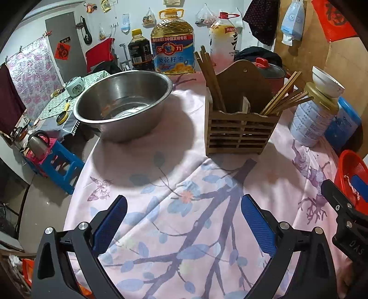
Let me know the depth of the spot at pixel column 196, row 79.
That's 50.6 cm.
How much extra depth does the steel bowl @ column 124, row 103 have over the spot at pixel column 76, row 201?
My estimate is 17.5 cm.
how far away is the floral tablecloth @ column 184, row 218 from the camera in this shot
I'd estimate 24.1 cm.
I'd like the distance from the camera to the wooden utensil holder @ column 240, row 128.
I'd say 25.5 cm.
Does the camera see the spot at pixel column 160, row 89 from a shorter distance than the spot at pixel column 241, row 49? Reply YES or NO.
YES
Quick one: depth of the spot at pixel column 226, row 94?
Looks like 24.9 cm.
